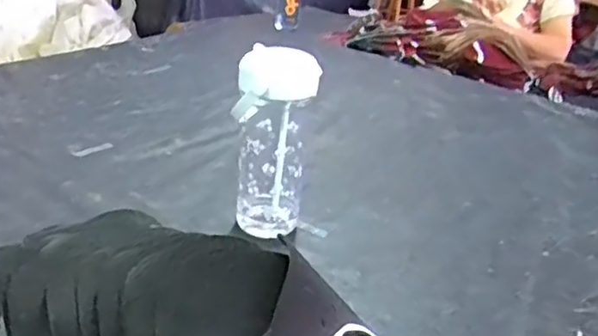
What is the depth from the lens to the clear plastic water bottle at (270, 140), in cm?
70.7
